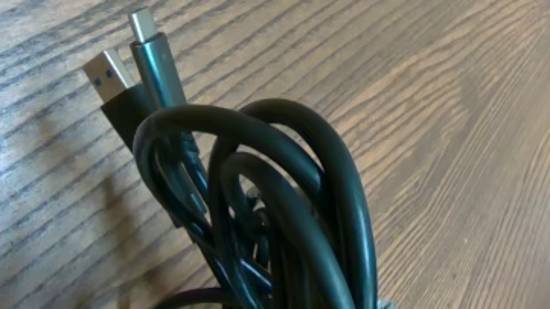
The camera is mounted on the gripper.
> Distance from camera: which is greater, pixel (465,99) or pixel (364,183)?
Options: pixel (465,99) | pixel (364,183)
pixel (465,99)
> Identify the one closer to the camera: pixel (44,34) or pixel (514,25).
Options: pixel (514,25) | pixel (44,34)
pixel (44,34)
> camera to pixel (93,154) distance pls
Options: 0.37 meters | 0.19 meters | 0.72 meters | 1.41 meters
0.19 meters
